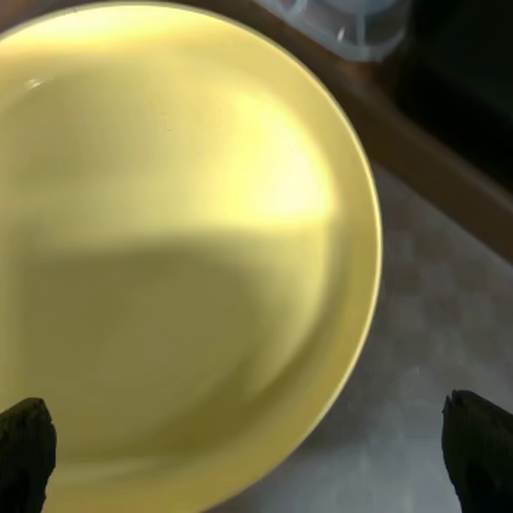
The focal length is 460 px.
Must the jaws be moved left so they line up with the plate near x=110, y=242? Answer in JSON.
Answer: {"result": true}
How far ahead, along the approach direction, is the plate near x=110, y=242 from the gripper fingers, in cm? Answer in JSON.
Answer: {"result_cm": 9}
